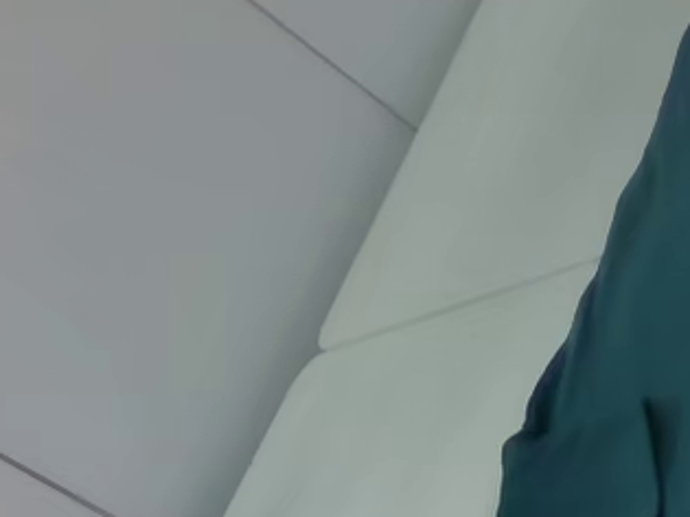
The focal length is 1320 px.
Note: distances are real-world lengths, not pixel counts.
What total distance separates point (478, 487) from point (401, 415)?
0.444ft

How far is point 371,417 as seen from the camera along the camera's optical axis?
0.80m

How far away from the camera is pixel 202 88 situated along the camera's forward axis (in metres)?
0.98

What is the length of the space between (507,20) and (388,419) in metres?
0.37

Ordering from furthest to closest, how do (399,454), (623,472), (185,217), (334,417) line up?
(185,217), (334,417), (399,454), (623,472)

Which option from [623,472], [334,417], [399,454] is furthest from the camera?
[334,417]

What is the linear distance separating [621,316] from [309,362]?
38.4 cm

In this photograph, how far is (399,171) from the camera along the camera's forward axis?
40.93 inches

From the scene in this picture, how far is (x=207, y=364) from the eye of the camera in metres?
0.97

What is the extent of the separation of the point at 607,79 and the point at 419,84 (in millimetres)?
293

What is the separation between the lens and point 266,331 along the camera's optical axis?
99.2cm

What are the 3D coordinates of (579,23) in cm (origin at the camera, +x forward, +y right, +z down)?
(87.8, 15.3, -15.3)

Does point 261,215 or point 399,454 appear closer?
point 399,454

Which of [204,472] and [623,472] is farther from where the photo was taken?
[204,472]

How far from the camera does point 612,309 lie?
24.48 inches

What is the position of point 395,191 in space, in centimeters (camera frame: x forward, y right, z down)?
(101.7, 3.8, -5.1)

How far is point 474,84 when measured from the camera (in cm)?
99.4

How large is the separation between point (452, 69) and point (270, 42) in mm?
149

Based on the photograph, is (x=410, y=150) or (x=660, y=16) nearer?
(x=660, y=16)

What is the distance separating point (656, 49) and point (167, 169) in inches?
14.86

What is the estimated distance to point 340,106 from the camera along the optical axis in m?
1.03

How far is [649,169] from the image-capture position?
2.191 ft

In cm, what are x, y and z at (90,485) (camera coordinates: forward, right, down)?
(93.2, -17.8, 15.9)
